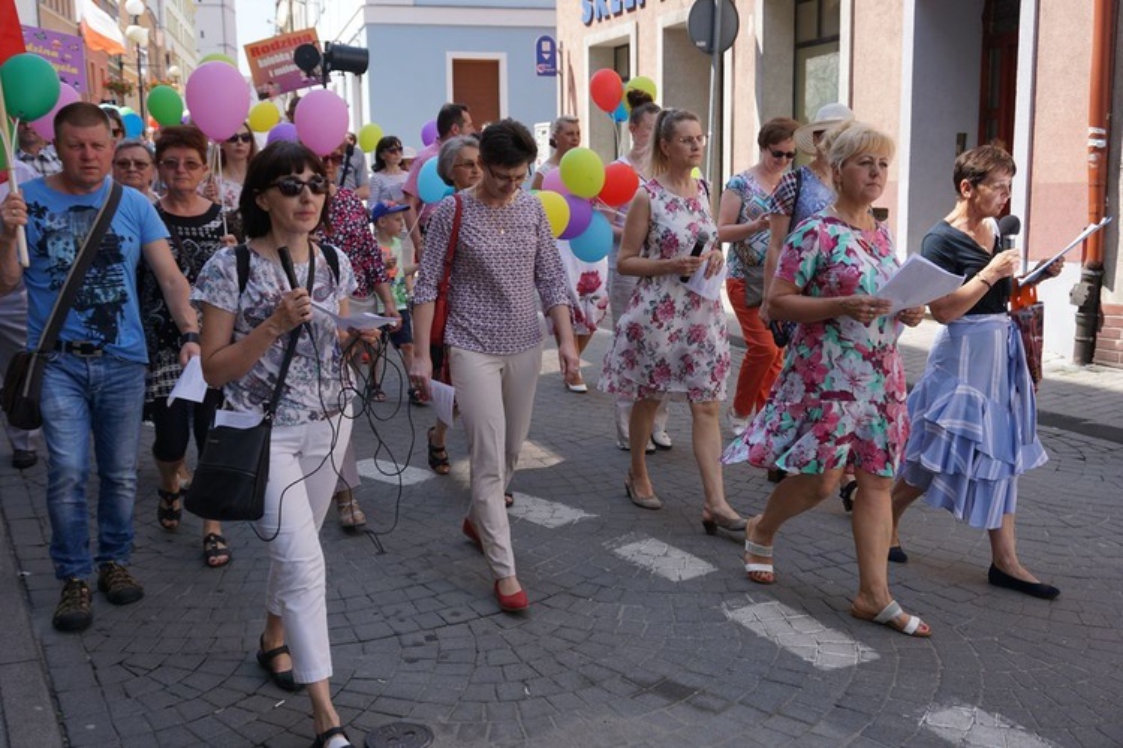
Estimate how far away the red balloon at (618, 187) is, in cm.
735.5
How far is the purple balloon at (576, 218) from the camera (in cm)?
724.6
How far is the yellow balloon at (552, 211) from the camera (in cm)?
699.0
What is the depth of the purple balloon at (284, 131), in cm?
861.7
